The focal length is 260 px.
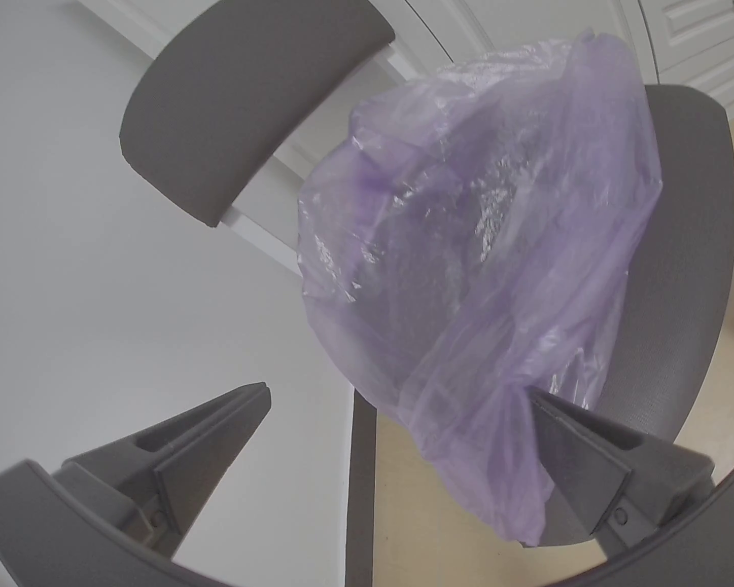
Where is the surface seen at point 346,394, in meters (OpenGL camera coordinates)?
(-0.058, -0.278, -0.713)

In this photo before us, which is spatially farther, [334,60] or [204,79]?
[334,60]

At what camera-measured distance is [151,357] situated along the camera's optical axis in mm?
374

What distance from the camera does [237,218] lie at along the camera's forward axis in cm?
31.2

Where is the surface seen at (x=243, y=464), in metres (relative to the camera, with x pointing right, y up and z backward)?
(-0.240, -0.335, -0.444)

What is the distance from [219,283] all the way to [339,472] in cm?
53.2

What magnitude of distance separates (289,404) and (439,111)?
621 mm

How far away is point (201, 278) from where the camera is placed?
1.737 feet

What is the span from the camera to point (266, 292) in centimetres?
64.8

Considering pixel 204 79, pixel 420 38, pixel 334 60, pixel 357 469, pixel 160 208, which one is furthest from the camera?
pixel 357 469

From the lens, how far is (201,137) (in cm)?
23.6

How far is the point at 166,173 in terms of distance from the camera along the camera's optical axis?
237 millimetres

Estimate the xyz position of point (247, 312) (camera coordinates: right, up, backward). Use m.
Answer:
(-0.278, -0.047, -0.593)

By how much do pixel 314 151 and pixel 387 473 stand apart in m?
0.810

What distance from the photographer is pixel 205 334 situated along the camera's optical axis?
497 millimetres

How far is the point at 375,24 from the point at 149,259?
0.585 meters

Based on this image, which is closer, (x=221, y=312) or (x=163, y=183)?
(x=163, y=183)

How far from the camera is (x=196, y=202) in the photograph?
26.5 centimetres

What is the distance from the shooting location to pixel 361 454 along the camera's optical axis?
65.4 cm

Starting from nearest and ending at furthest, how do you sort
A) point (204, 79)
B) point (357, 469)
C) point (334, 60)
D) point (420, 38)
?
1. point (204, 79)
2. point (334, 60)
3. point (420, 38)
4. point (357, 469)

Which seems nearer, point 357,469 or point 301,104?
point 301,104

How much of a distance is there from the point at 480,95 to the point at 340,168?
0.523 ft

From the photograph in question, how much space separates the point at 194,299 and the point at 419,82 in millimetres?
557
